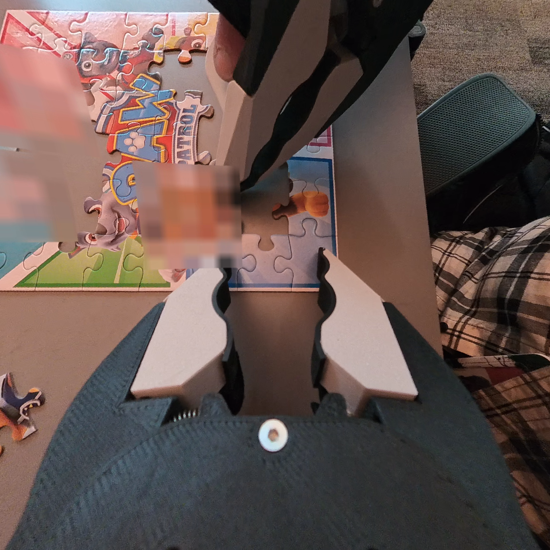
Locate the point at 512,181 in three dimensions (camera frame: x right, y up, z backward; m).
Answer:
(0.362, 0.142, -0.351)

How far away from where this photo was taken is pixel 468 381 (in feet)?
0.717

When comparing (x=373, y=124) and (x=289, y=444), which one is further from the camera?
(x=373, y=124)

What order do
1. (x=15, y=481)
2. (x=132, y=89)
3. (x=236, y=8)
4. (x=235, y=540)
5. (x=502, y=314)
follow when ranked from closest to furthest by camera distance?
(x=235, y=540), (x=236, y=8), (x=15, y=481), (x=132, y=89), (x=502, y=314)

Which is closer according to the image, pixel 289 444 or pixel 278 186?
pixel 289 444

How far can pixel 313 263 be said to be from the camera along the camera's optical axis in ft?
0.510

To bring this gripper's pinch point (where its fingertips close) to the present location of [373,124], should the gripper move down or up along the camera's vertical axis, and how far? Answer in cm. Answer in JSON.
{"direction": "up", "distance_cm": 9.9}

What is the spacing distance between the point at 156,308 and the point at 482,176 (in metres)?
0.483

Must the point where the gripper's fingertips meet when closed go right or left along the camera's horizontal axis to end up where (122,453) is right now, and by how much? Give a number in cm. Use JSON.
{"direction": "left", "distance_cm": 3.1}

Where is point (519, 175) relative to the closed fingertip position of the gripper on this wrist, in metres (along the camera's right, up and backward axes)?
(0.417, 0.154, -0.241)

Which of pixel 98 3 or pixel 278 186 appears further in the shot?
pixel 98 3

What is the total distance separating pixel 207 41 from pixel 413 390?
0.270 meters

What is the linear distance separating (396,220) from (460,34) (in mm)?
1640

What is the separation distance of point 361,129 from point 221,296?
167 millimetres

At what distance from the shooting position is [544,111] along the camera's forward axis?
3.333 feet

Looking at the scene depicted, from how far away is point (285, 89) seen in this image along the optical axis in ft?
0.345

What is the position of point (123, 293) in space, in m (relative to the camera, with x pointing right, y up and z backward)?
(-0.099, -0.012, -0.151)

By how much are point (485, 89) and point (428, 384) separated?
41.9cm

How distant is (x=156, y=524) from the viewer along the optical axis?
0.126 ft

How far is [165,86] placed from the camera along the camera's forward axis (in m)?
0.181

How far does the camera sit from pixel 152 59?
0.184 m

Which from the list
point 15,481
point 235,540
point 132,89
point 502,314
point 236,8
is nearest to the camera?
point 235,540

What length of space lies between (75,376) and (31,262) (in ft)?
0.268

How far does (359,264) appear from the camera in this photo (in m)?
0.156

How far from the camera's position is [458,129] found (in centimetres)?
27.9

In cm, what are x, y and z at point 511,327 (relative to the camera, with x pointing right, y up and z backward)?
(21.8, -4.9, -21.3)

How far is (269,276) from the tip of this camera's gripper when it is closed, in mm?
17
